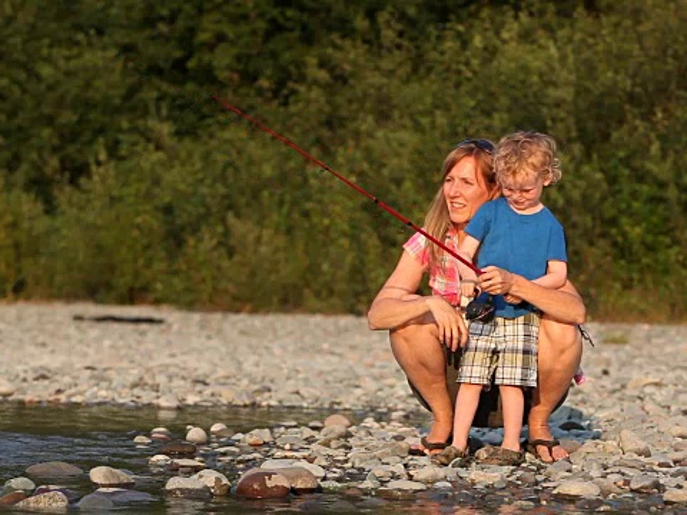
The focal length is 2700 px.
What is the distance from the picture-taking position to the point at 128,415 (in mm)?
13706

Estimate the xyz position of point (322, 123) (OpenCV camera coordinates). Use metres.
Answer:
(-0.23, -1.49, 30.05)

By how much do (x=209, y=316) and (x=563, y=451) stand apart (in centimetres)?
1580

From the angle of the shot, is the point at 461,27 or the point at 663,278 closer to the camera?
the point at 663,278

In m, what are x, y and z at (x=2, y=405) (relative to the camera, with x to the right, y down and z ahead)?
(-1.82, 0.79, 14.37)

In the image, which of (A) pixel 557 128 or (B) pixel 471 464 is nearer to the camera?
(B) pixel 471 464

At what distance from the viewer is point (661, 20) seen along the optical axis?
26351 millimetres

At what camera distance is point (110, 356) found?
19.1 m

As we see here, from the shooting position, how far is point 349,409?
47.2ft

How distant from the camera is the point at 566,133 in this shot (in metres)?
25.4

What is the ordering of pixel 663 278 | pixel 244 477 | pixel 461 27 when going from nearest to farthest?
pixel 244 477
pixel 663 278
pixel 461 27

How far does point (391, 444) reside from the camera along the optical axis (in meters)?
11.2

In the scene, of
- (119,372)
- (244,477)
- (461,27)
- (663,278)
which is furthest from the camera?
(461,27)

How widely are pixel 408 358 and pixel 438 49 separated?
63.8 ft

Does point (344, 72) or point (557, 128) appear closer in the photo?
point (557, 128)

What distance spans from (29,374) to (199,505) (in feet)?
27.2

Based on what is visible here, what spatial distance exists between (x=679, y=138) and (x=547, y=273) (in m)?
15.1

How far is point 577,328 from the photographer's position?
10202mm

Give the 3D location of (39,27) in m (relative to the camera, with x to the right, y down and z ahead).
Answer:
(-3.67, -2.77, 32.59)

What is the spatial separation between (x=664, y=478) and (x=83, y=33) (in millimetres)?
23560

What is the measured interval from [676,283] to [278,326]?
362cm

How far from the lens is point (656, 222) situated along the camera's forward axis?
24.7 meters

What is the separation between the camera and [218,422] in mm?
13135
